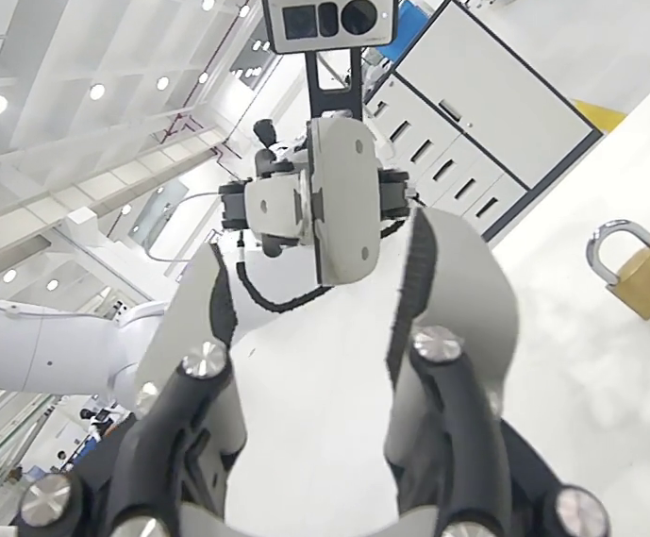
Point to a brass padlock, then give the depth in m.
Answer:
(646,272), 0.281 m

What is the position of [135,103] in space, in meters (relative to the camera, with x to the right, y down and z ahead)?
(-2.431, -2.151, 5.507)

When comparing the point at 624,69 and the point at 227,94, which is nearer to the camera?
the point at 624,69

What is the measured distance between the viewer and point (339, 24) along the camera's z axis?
8.63 inches

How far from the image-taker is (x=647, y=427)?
246 millimetres

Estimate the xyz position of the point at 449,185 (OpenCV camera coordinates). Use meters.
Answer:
(0.598, -0.396, 2.151)

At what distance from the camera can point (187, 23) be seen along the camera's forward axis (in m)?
5.276

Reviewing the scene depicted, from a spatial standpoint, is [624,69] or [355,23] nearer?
[355,23]

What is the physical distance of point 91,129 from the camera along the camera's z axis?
513.5cm

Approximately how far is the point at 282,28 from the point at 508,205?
212.4 cm

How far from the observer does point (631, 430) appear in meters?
0.252

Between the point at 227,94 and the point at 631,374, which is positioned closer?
the point at 631,374

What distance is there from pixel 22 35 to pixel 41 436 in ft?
13.723

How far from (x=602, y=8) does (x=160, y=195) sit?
5.056 m

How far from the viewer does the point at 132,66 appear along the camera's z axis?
16.391ft

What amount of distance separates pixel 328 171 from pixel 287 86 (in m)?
5.795

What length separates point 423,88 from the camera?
2.027 m

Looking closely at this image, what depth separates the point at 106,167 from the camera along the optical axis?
5812 millimetres
